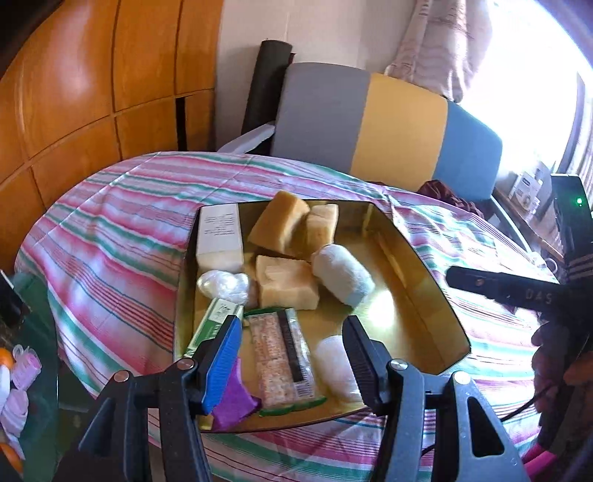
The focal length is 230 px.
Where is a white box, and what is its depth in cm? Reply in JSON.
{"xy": [219, 237], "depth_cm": 25.0}
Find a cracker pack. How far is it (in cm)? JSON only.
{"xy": [280, 356], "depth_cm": 19.1}
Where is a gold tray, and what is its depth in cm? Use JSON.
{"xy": [418, 281], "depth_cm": 26.0}
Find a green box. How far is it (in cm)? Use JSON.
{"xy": [213, 323], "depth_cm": 19.6}
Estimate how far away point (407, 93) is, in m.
0.706
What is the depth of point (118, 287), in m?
0.241
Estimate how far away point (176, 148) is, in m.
0.968
